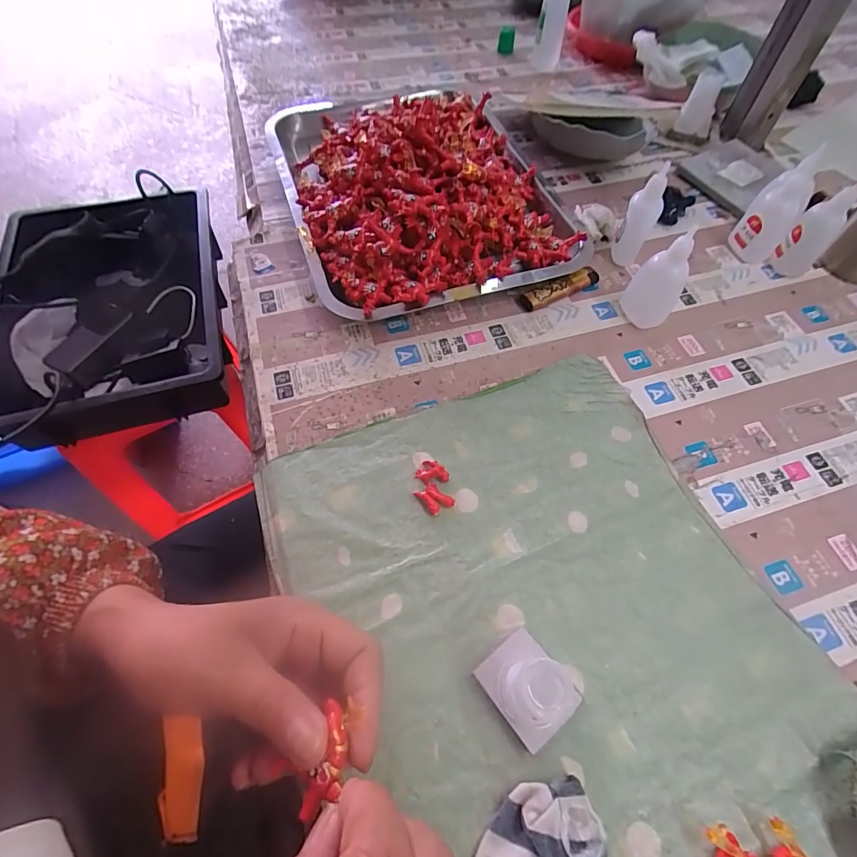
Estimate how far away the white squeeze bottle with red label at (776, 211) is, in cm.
42.9
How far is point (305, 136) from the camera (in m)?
0.417
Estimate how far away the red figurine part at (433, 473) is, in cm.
32.1
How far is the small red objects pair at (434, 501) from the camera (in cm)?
31.6
